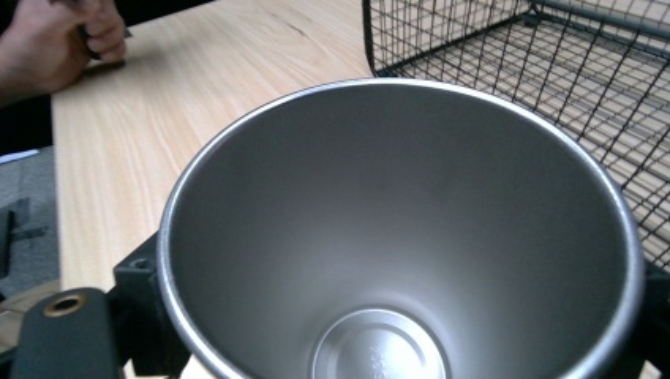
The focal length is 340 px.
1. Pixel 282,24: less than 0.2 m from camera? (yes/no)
No
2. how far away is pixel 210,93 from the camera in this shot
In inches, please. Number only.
12.7
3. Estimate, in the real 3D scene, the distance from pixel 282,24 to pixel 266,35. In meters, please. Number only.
0.030
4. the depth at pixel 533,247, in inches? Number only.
3.1
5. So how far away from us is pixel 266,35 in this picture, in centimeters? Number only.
39.8
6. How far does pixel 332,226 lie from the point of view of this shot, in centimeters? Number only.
10.4
